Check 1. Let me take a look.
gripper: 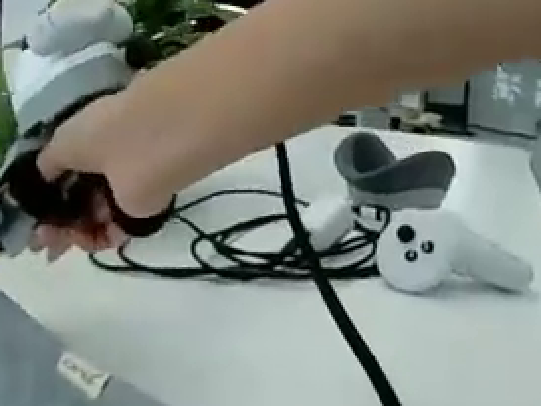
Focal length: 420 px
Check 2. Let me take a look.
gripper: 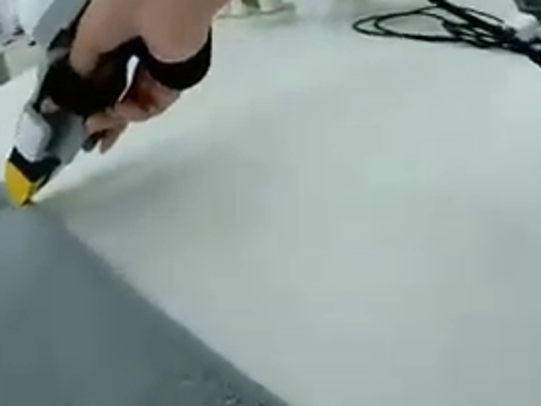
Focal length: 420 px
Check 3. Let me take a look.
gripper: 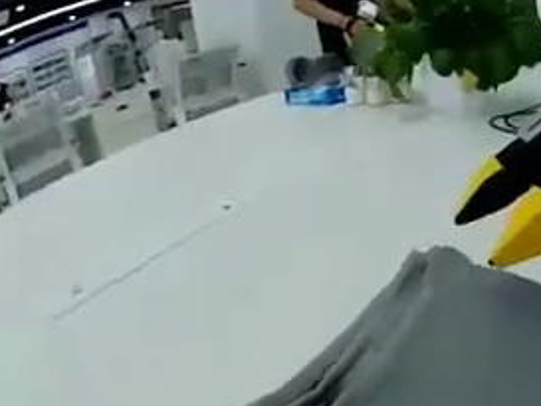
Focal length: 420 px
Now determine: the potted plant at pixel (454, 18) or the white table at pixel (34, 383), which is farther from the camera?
the potted plant
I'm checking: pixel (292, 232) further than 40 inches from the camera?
no
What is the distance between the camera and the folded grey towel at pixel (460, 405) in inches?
6.2 inches
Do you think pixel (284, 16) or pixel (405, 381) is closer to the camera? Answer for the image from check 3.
pixel (405, 381)
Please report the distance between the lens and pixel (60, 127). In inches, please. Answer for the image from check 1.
8.1 inches
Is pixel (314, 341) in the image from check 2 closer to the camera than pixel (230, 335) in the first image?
yes
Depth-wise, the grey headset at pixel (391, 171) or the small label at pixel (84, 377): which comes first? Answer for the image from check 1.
the small label
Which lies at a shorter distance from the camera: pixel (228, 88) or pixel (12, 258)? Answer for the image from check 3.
pixel (12, 258)
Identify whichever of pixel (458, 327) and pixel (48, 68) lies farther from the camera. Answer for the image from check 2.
pixel (48, 68)
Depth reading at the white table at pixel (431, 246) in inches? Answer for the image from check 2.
7.6 inches
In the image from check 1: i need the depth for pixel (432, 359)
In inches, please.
9.2 inches
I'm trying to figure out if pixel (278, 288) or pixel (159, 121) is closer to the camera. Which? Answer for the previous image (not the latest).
pixel (278, 288)
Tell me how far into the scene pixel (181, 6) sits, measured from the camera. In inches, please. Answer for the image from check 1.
19.5 inches
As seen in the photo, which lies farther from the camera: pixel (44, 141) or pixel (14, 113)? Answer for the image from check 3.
pixel (14, 113)
